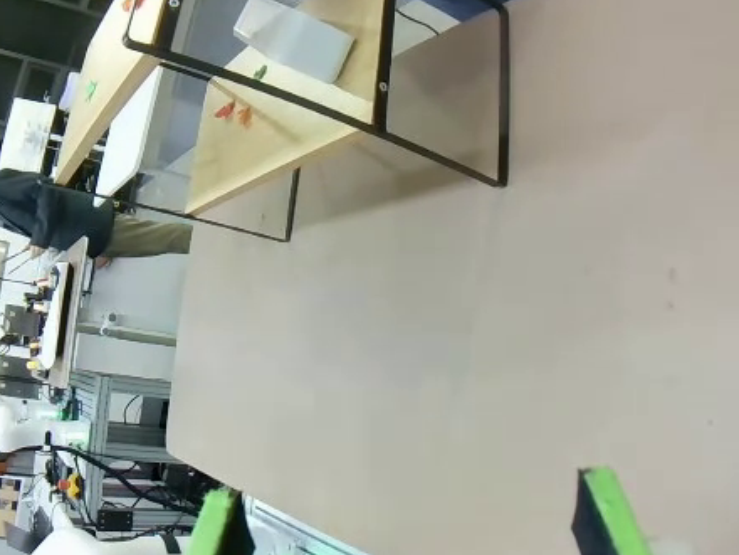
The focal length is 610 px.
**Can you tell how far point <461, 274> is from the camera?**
58.5 centimeters

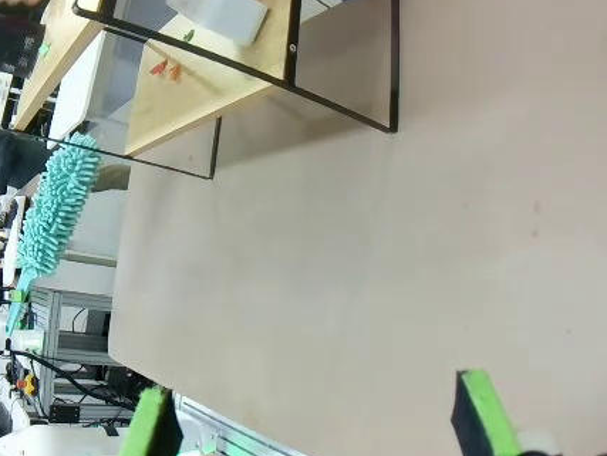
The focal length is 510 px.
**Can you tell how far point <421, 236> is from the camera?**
51.1 centimeters

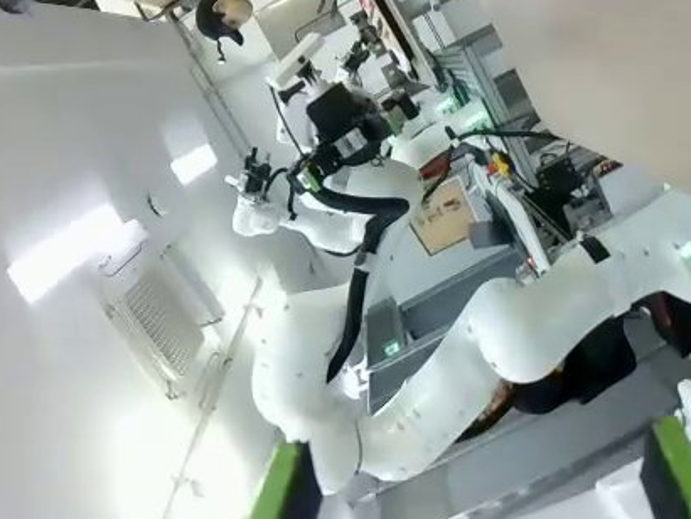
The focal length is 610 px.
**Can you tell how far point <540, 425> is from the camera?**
381.1 centimeters

